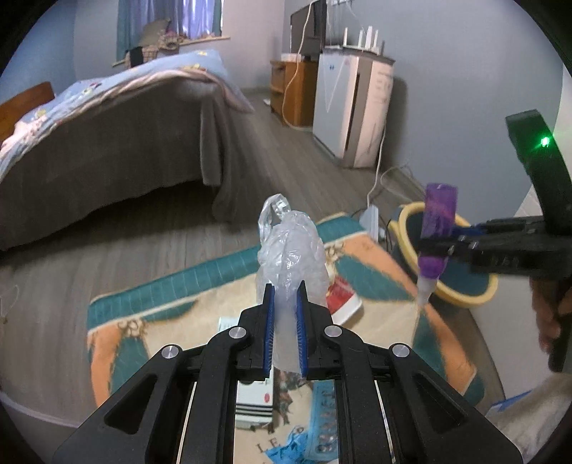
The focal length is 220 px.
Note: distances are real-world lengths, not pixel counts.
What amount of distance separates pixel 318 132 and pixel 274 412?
4.226ft

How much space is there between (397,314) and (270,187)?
0.730 meters

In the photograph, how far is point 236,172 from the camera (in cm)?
77.7

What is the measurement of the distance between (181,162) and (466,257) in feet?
2.270

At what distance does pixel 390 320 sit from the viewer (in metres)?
0.270

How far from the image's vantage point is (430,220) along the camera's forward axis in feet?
0.540

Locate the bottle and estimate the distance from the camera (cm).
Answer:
[436, 228], 16.1 cm

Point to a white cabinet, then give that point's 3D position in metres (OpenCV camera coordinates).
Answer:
(350, 107), at (0.286, -0.571, 0.832)

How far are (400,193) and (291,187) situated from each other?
20.65 inches

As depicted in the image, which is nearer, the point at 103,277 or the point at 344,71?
the point at 103,277

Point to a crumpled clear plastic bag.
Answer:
(291, 246)

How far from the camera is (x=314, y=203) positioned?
0.835 m

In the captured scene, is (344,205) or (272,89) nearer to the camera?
(344,205)

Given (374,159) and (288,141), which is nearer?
(374,159)

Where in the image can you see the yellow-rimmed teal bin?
[461, 292]

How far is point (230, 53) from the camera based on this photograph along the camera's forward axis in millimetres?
2114

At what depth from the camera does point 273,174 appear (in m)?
0.975

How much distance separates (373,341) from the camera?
0.253 m

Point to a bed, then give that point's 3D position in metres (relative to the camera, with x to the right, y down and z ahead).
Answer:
(118, 142), at (-0.522, -0.288, 0.488)

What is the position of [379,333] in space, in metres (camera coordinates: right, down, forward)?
(0.126, 0.133, 0.260)

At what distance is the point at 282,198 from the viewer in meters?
0.207

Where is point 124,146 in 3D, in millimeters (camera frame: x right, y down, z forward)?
(-501, -277, 502)
